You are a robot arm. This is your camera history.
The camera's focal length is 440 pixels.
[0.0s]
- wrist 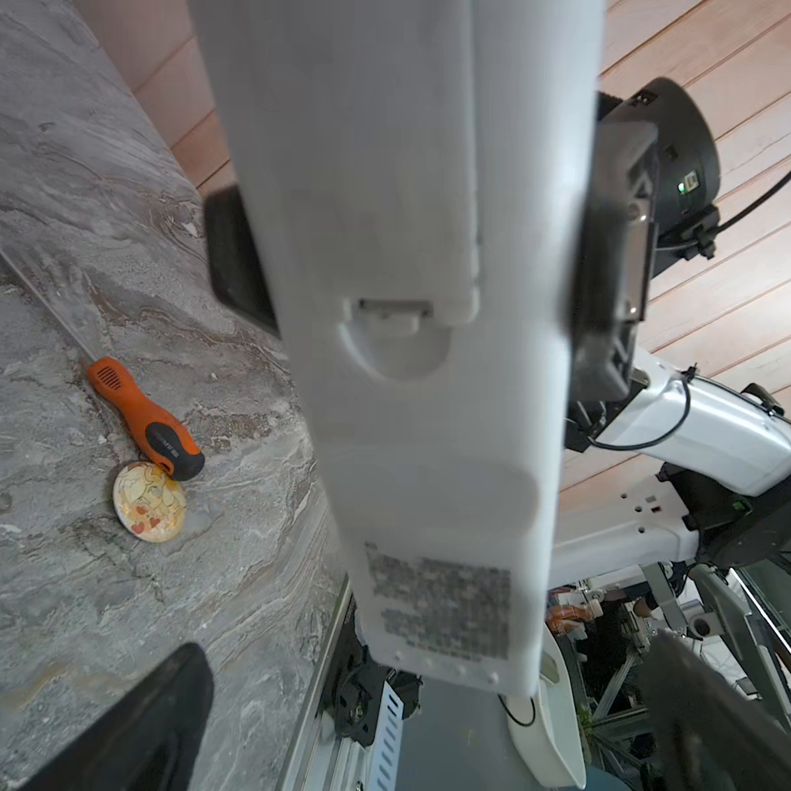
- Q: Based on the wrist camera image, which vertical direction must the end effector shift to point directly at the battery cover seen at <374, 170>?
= up
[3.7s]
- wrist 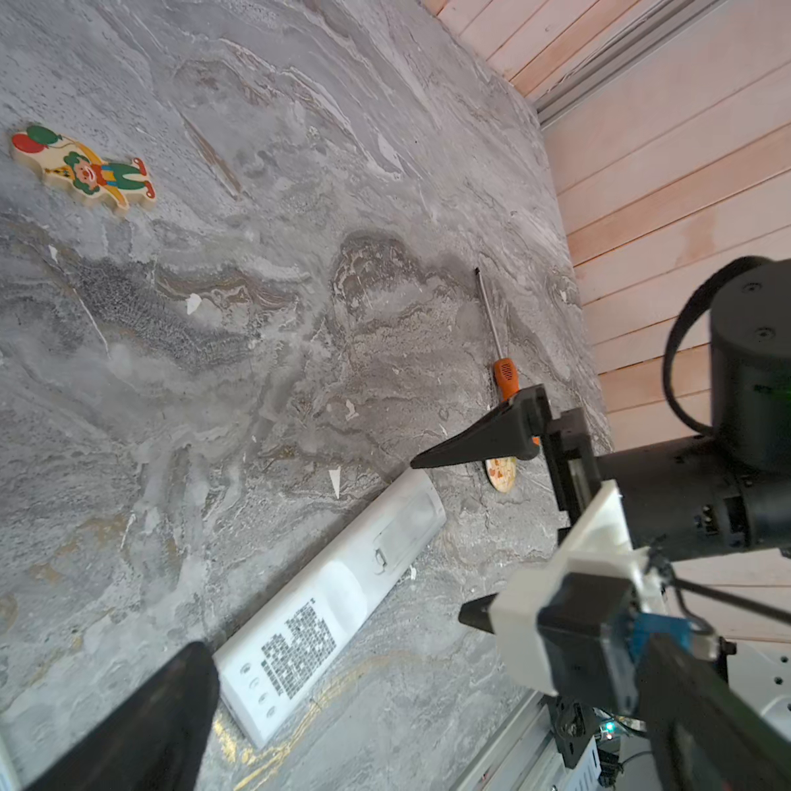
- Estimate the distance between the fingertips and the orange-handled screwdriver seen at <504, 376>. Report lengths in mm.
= 389
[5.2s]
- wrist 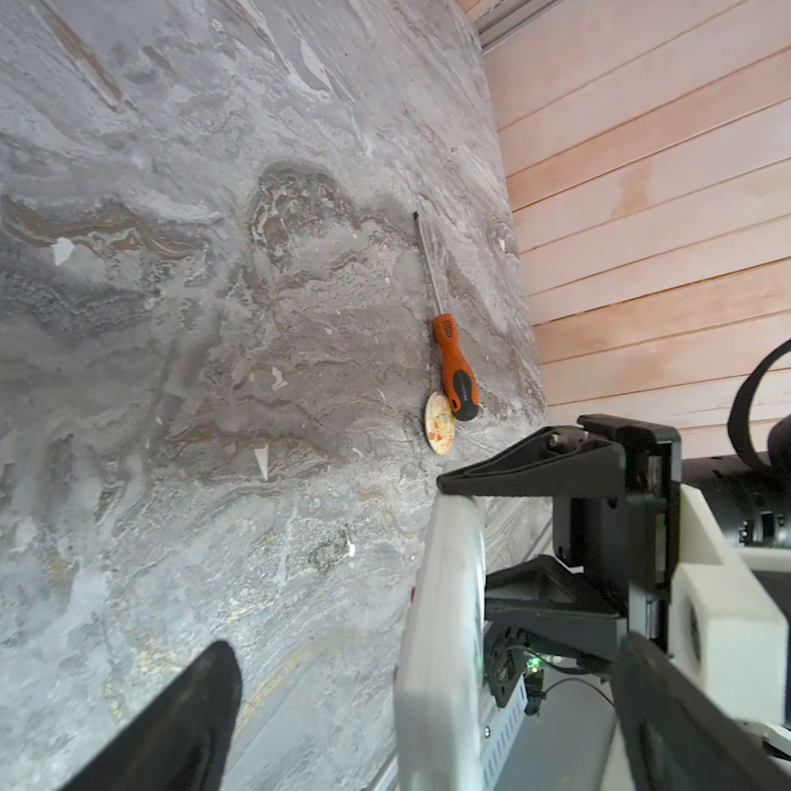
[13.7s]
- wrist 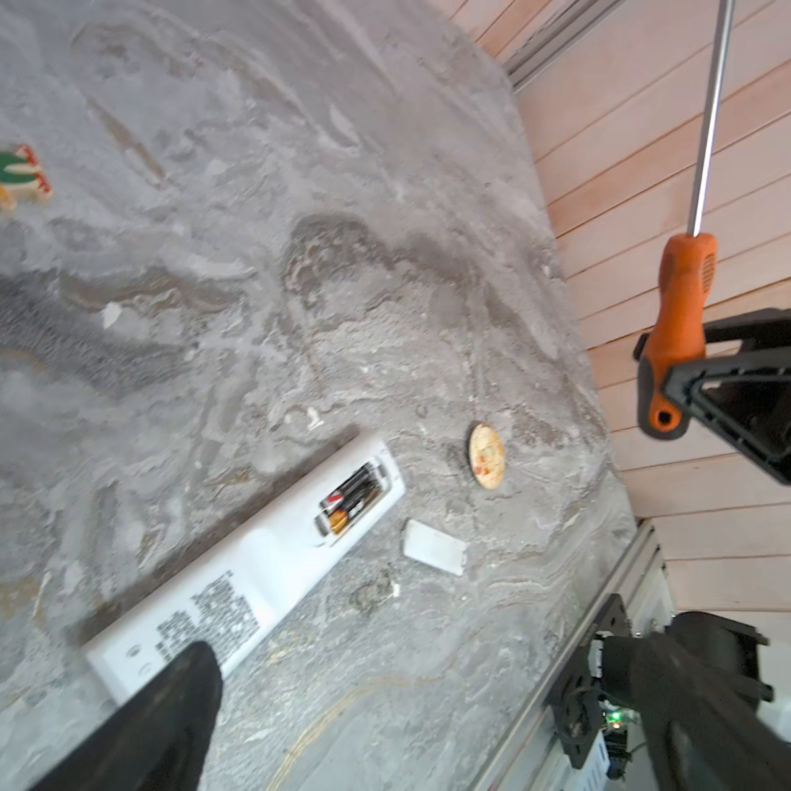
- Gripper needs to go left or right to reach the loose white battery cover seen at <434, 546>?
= right
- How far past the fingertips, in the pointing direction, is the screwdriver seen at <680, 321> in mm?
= 145
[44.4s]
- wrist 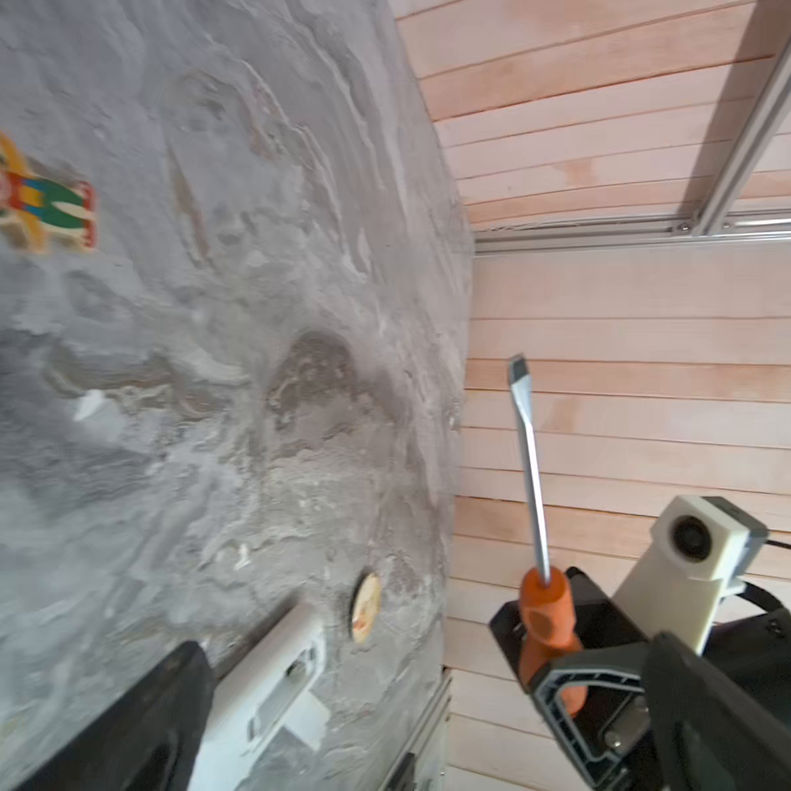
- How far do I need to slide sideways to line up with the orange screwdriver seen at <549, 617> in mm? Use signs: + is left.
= -51
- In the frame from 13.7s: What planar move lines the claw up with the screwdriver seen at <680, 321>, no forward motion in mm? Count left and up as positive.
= (-125, +27)
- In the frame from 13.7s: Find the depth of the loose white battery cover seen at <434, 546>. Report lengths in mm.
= 333
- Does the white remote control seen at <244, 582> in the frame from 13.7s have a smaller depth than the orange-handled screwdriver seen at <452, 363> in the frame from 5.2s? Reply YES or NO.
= YES.
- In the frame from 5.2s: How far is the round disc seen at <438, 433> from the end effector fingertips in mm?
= 328
